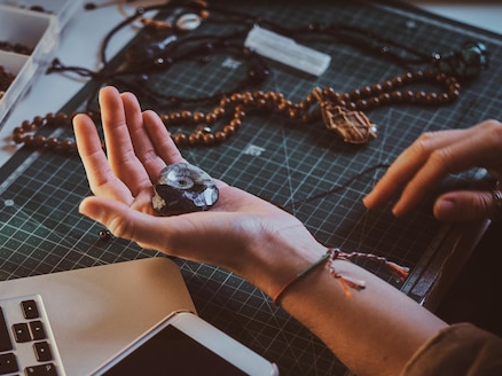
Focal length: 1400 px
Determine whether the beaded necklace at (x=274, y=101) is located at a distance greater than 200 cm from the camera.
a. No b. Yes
a.
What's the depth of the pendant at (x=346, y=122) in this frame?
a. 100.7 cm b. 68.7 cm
a.
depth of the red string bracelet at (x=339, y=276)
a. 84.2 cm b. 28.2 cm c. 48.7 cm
a.
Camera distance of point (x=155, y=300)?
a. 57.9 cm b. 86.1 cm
b.
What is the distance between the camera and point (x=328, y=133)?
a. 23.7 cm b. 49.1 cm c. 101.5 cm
c.
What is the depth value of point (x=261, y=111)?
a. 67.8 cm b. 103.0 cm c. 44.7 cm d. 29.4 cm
b.
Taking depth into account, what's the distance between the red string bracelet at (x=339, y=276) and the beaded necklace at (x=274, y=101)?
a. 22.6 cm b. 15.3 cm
a.
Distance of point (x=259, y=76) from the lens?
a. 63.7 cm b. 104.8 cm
b.
